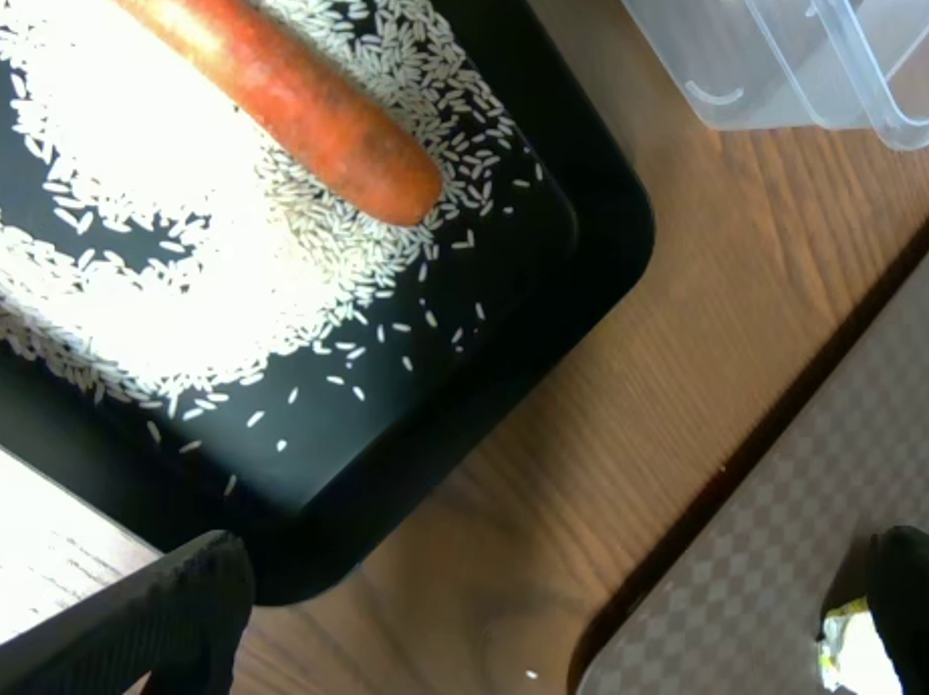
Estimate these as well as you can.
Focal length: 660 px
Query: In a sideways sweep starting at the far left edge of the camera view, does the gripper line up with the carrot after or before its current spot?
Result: before
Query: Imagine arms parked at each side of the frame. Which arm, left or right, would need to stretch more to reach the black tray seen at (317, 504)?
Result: right
